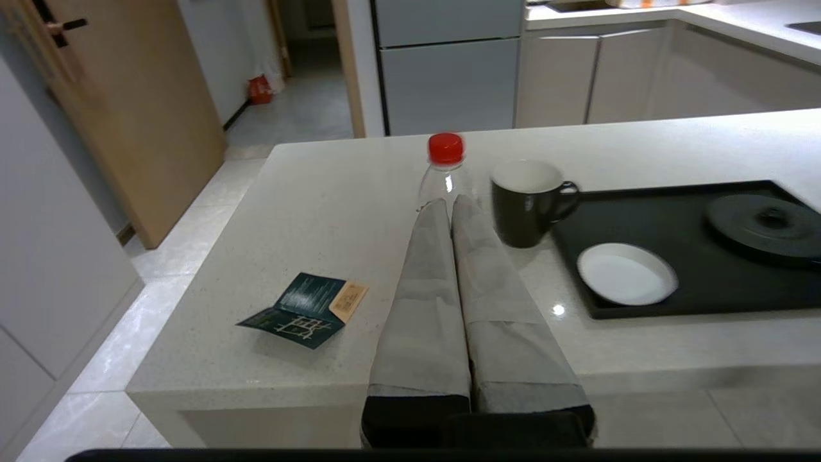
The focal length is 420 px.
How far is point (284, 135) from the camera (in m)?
3.296
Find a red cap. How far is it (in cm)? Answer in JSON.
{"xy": [446, 149], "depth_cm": 36.4}
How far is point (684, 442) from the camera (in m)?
1.135
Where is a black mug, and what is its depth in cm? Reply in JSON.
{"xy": [534, 196], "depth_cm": 50.4}
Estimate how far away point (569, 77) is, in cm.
200.2
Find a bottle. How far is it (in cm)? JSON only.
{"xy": [446, 180], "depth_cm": 38.2}
